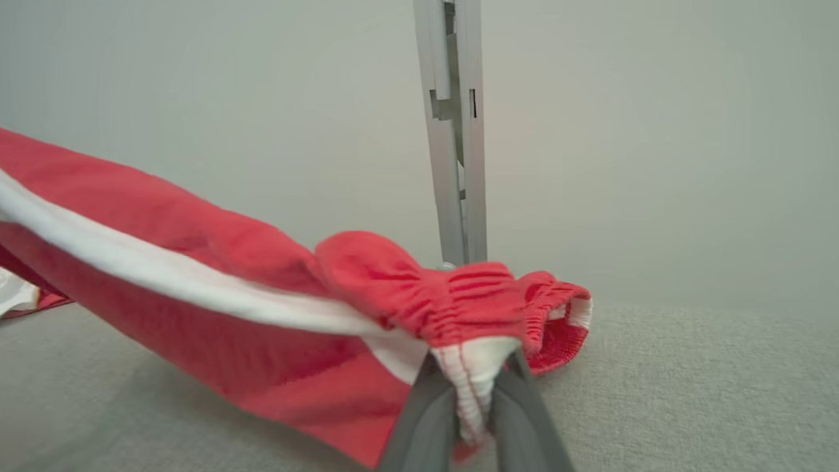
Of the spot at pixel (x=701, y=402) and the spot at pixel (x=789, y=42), the spot at pixel (x=789, y=42) is higher.
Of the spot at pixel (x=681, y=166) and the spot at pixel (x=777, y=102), the spot at pixel (x=777, y=102) is higher.
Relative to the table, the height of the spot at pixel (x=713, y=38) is 0.19 m.
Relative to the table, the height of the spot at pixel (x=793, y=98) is 0.13 m.
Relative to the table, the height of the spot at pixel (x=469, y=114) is 0.11 m.
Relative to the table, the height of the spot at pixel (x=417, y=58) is 0.19 m.
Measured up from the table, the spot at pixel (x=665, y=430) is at 0.00 m.
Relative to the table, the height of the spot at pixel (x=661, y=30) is 0.20 m.
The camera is 0.17 m above the table.
